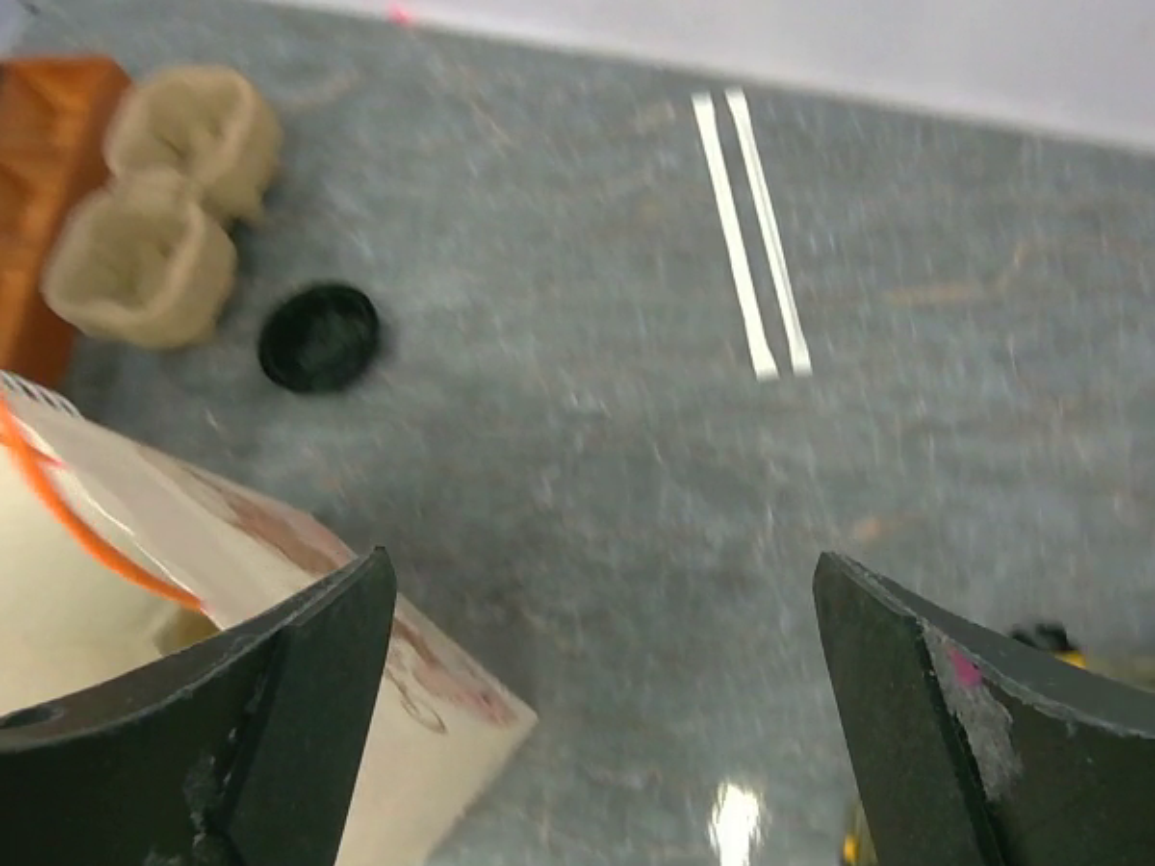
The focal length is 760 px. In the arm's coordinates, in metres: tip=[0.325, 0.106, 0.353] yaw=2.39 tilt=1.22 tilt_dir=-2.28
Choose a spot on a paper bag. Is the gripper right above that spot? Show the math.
Paper bag: at (79, 626)
Where the gripper would land: (662, 686)
Error right in the picture ≈ -0.308 m
Error up in the picture ≈ 0.026 m
Picture right, in the arm's axes = (cos(yaw), sin(yaw)) = (cos(2.39), sin(2.39)) = (-0.731, 0.683)
Picture up, in the arm's axes = (-sin(yaw), cos(yaw)) = (-0.683, -0.731)
Move = error right × picture right + error up × picture up = -0.308 × (-0.731, 0.683) + 0.026 × (-0.683, -0.731) = (0.207, -0.229) m
Goal = tip + move = (0.325, 0.106) + (0.207, -0.229) = (0.532, -0.123) m
Distance to move = √(0.207² + (-0.229)²) = 0.309 m
Lined up (within 0.02 m)? 0.309 ≥ 0.02, so no
